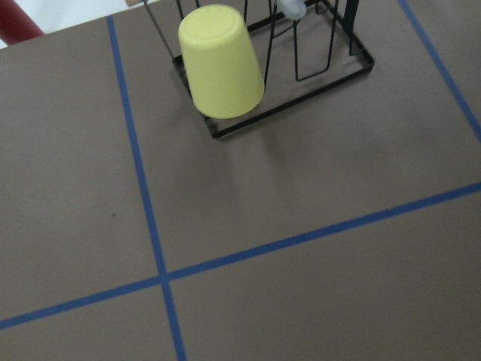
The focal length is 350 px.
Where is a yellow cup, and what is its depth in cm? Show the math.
Position in the image: (226, 83)
Edge pixels: (186, 70), (254, 52)
Size in the image = √((254 - 186)² + (70 - 52)²) = 70 px
Actual size ≈ 6.5 cm
Depth = focal length × actual size / size in the image = 350 × 6.5 / 70 = 32.5 cm
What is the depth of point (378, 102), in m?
0.434
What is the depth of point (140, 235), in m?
0.419
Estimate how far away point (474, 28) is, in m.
0.451
